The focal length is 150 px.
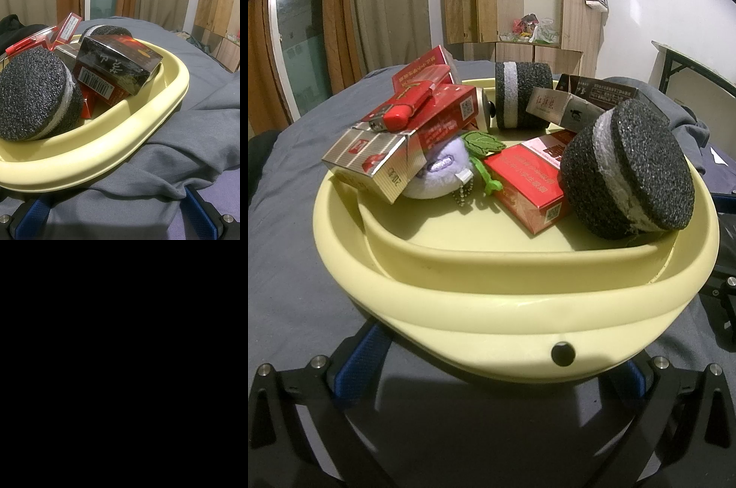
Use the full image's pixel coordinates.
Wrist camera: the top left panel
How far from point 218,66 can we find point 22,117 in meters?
0.374

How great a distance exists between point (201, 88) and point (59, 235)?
0.815 feet

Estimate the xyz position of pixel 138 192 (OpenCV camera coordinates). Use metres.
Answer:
(0.013, 0.048, 0.094)

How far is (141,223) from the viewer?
85 mm

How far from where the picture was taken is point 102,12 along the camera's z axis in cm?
173.3

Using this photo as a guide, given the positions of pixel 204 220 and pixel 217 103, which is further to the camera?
pixel 217 103

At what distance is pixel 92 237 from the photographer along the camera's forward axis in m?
0.076

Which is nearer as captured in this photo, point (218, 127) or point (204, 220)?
point (204, 220)

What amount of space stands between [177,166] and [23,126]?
0.109 meters

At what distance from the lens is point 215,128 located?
116 millimetres

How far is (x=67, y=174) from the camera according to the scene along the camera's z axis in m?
0.070

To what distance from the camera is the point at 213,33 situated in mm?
1515

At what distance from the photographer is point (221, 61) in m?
1.501

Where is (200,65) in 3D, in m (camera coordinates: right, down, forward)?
(0.166, -0.119, 0.275)

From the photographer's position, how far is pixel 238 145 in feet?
0.370

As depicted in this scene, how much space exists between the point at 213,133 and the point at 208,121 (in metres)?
0.014

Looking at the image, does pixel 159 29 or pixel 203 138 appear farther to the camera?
pixel 159 29
